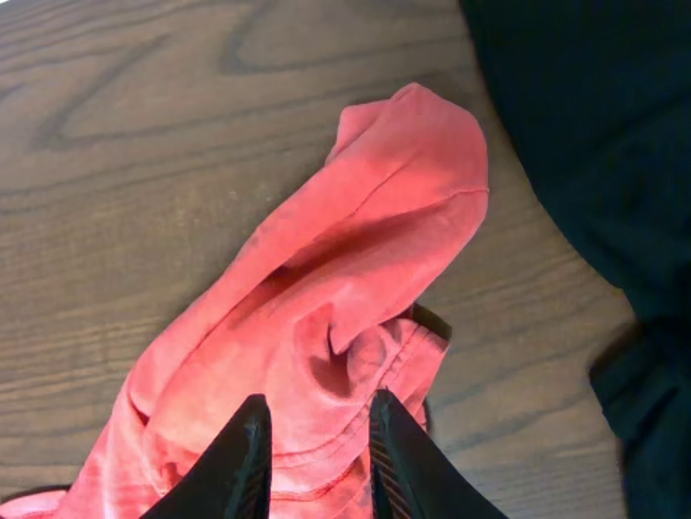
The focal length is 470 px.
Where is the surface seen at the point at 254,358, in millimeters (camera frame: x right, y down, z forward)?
(-48, 51, 241)

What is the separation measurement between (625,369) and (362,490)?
14.3 centimetres

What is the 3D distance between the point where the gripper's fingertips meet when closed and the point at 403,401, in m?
0.161

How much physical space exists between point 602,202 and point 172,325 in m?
0.244

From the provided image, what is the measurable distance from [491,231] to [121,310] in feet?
0.740

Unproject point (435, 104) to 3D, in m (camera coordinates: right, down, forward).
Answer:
(0.044, -0.077, 0.235)

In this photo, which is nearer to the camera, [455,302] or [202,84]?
[455,302]

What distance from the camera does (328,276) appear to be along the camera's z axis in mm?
232

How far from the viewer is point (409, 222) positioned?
0.234 m

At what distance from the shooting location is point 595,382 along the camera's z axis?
0.789 ft

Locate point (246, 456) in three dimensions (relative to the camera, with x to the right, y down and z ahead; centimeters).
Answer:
(-1.4, 2.9, 6.7)

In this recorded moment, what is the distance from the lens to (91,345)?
0.940ft

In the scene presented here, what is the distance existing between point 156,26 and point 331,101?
13.0 centimetres

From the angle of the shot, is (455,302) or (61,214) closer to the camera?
(455,302)

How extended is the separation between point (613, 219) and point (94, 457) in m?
0.324

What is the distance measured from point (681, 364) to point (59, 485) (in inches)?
13.99

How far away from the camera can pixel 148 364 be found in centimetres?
26.2

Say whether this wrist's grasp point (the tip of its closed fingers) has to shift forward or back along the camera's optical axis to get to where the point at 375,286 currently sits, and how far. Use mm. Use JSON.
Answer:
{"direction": "forward", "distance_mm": 133}

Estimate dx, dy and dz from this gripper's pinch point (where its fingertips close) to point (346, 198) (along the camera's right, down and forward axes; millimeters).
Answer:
(6, -65, 140)

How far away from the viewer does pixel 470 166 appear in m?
0.231

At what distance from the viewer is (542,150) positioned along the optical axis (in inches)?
9.80

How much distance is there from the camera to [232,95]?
0.923ft

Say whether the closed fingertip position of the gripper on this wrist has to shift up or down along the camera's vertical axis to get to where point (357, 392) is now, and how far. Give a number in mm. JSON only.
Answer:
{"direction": "down", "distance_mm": 31}

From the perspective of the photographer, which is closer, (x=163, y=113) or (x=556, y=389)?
(x=556, y=389)

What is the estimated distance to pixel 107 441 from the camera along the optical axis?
0.890 ft
